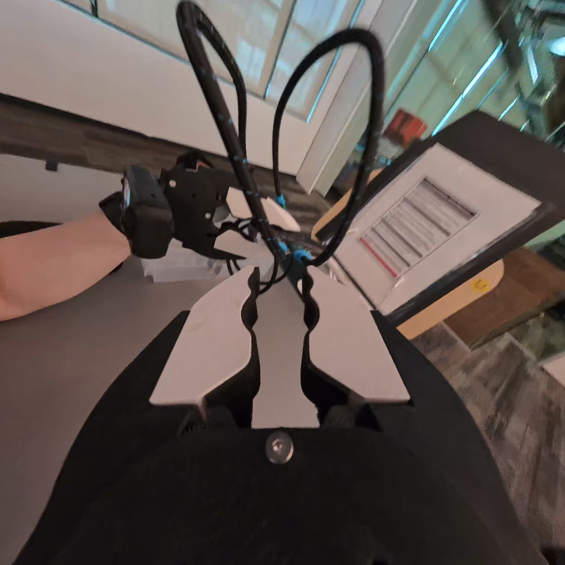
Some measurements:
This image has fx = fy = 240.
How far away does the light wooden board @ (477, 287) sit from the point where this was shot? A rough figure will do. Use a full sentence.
Along the camera's viewing axis, the light wooden board @ (477, 287) is 40 centimetres out.

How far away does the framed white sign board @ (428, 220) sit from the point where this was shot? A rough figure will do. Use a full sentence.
Along the camera's viewing axis, the framed white sign board @ (428, 220) is 45 centimetres out.

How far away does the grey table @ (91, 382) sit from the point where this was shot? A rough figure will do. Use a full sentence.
Along the camera's viewing axis, the grey table @ (91, 382) is 32 centimetres out.

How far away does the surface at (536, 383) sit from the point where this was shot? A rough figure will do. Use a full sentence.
Along the camera's viewing axis, the surface at (536, 383) is 250 centimetres out.

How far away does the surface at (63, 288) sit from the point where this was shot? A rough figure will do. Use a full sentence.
Along the camera's viewing axis, the surface at (63, 288) is 33 centimetres out.

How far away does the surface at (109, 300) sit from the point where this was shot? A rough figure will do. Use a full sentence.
Along the camera's viewing axis, the surface at (109, 300) is 41 centimetres out.

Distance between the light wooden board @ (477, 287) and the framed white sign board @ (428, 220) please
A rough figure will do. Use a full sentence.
The segment joining the light wooden board @ (477, 287) and the framed white sign board @ (428, 220) has a length of 15 centimetres.

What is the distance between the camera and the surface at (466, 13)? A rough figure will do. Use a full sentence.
Measured from the camera, the surface at (466, 13) is 315 centimetres away.

